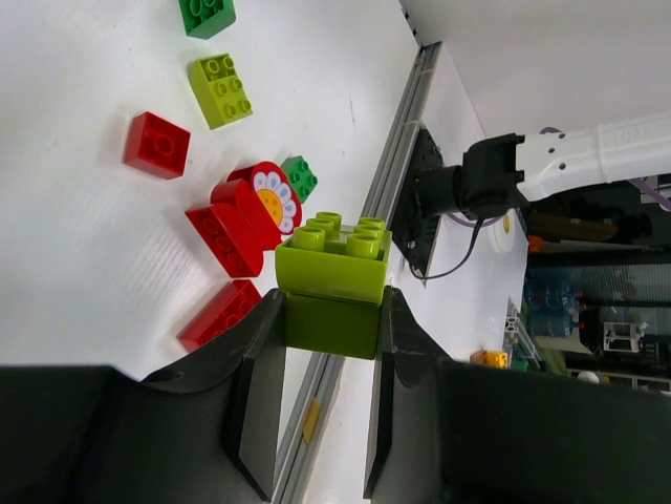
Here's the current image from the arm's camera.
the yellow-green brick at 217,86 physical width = 37mm.
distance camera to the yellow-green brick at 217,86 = 297mm.
